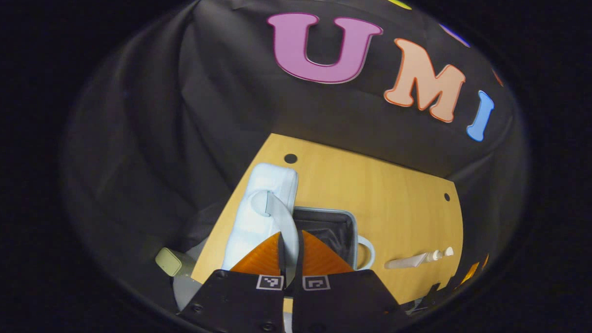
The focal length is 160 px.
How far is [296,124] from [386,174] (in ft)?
1.47

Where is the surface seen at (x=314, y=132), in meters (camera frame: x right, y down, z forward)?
(0.073, -0.156, 0.615)

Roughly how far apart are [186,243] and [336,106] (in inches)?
52.61

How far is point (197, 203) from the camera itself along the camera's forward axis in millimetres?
855

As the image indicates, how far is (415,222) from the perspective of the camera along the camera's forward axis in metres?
0.45

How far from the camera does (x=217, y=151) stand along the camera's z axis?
830mm

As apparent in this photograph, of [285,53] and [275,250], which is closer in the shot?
[275,250]

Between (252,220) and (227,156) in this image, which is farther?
(227,156)

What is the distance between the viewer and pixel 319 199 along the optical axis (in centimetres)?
49.5

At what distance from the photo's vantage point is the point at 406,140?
1.604ft

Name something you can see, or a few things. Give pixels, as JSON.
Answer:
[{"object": "pale tube", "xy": [417, 258]}]

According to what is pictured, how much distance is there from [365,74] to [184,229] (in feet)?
4.32

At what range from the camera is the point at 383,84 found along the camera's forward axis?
0.35 meters

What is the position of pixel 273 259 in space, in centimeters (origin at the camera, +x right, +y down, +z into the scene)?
(-1.5, 7.3, 9.0)

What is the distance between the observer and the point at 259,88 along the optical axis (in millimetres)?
485

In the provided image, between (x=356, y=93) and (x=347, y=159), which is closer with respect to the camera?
(x=356, y=93)

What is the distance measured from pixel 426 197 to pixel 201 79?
115.8 cm

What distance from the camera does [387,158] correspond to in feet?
1.99
